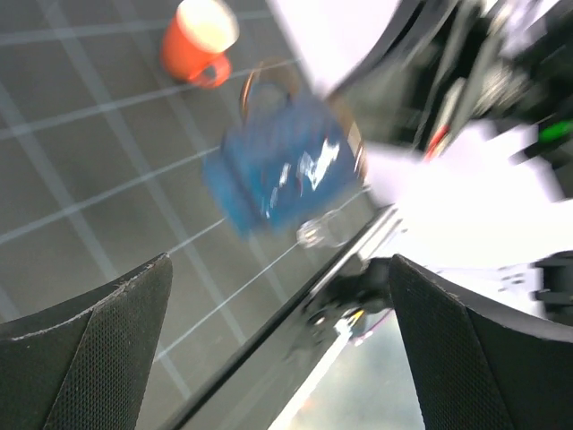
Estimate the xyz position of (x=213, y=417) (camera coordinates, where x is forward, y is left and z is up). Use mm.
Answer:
(485, 103, -278)

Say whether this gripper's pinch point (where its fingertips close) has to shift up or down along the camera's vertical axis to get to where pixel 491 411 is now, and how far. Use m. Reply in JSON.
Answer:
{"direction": "down", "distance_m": 0.025}

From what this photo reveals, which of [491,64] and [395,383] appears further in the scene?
[395,383]

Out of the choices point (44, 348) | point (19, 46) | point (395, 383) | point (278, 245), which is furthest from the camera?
point (395, 383)

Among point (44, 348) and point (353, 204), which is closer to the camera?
point (44, 348)

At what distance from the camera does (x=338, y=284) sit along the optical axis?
0.671m

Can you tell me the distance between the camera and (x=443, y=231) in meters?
0.849

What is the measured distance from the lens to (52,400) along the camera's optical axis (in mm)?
72

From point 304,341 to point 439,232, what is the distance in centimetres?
45.7

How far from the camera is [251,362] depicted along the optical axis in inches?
21.28

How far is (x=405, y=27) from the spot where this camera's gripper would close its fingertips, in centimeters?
18.1

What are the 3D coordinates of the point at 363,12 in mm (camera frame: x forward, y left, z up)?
(711, -154, 416)

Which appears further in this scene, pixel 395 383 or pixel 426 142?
pixel 395 383

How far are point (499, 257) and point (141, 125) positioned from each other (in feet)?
2.567

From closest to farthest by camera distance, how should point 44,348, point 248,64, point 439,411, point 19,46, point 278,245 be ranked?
point 44,348 < point 439,411 < point 19,46 < point 278,245 < point 248,64

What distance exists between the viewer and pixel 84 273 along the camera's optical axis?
0.424 meters

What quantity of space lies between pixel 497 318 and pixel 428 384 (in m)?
0.041

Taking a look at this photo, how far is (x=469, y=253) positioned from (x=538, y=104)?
2.127ft

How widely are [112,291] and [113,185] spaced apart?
1.363 ft

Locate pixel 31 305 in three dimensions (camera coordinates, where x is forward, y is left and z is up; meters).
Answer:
(0.384, 0.283, -0.098)

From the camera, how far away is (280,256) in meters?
0.627

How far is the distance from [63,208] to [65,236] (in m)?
0.034

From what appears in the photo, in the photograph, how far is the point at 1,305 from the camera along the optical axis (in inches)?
14.48

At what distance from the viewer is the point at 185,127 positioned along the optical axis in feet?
1.831

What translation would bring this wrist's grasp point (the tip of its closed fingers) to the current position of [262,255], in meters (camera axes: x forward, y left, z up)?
(0.453, 0.039, -0.048)

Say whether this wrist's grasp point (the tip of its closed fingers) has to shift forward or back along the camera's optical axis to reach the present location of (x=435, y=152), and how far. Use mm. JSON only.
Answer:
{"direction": "forward", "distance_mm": 89}

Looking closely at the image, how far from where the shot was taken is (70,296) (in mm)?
410
